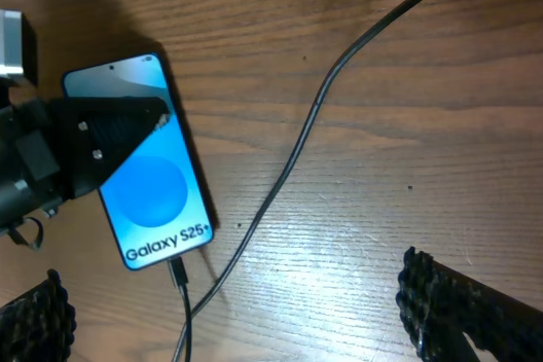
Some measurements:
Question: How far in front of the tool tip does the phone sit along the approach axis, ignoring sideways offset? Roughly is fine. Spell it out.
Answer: six inches

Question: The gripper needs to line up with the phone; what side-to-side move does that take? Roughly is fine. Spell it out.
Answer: left two inches

